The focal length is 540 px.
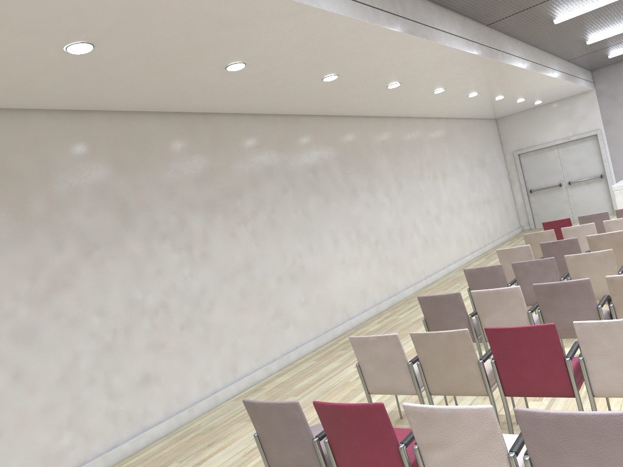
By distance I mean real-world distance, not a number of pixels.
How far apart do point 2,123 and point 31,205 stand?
785 mm

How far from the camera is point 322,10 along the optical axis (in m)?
4.41

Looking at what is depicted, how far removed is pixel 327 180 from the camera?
8.88 meters

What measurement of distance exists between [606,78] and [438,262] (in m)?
7.66

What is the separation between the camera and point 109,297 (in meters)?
5.51

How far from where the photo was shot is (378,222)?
391 inches

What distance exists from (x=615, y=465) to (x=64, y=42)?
413 centimetres

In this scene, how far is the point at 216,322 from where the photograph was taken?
257 inches

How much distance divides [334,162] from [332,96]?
1.59m

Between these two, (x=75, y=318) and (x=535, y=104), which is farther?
(x=535, y=104)

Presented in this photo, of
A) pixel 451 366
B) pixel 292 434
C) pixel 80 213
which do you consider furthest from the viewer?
pixel 80 213

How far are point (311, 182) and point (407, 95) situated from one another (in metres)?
2.27

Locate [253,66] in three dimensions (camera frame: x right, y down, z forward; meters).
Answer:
(-0.59, -1.70, 5.48)

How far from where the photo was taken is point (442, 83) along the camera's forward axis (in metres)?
8.70

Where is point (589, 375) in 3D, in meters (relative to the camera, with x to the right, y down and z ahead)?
(1.70, 0.87, 3.31)

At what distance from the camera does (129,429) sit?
5.43m

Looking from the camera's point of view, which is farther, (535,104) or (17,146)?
(535,104)

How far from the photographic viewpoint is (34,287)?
494cm

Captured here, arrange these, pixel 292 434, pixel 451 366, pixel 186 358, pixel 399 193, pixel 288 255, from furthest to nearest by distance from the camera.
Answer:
pixel 399 193
pixel 288 255
pixel 186 358
pixel 451 366
pixel 292 434

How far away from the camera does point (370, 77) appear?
716 cm

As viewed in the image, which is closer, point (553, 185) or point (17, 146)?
point (17, 146)

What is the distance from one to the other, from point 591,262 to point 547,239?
2678 millimetres

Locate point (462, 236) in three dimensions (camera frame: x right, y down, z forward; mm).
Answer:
(3589, 53, 12860)
